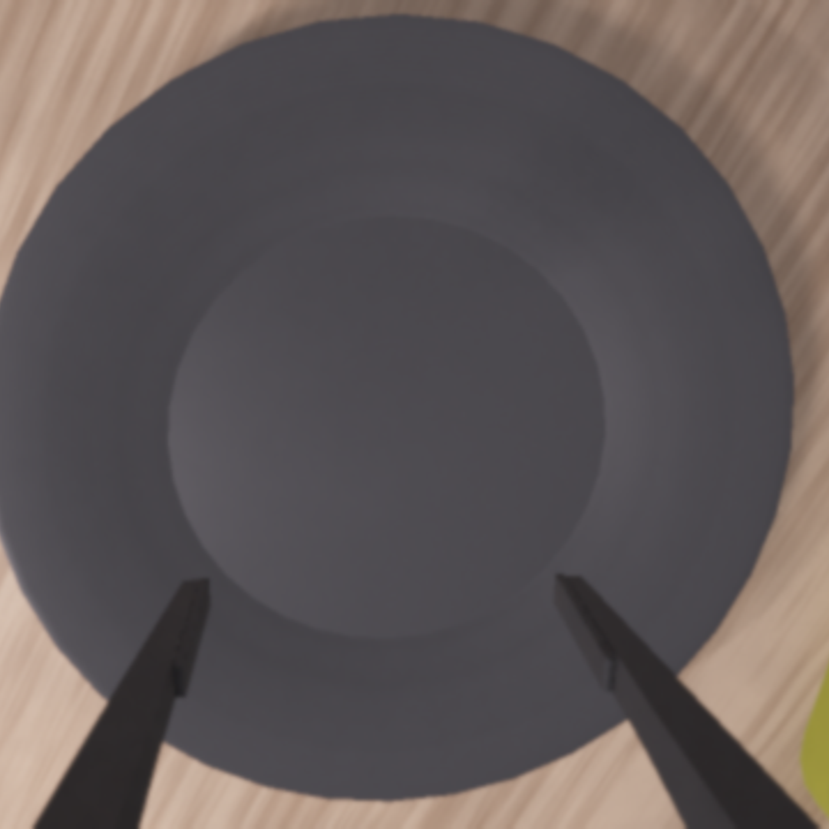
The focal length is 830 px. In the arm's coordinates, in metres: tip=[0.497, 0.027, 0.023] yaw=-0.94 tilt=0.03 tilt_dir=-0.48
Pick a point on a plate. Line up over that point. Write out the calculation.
Plate: at (388, 399)
Where the gripper would land: (352, 439)
Error right in the picture ≈ 0.010 m
Error up in the picture ≈ 0.012 m
Picture right, in the arm's axes = (cos(yaw), sin(yaw)) = (cos(-0.94), sin(-0.94)) = (0.590, -0.808)
Picture up, in the arm's axes = (-sin(yaw), cos(yaw)) = (0.808, 0.590)
Move = error right × picture right + error up × picture up = 0.010 × (0.590, -0.808) + 0.012 × (0.808, 0.590) = (0.016, -0.001) m
New position = tip + move = (0.497, 0.027) + (0.016, -0.001) = (0.513, 0.026) m
Length of the move = √(0.016² + (-0.001)²) = 0.016 m
Lined up before moving (within 0.02 m)? 0.016 < 0.02, so yes
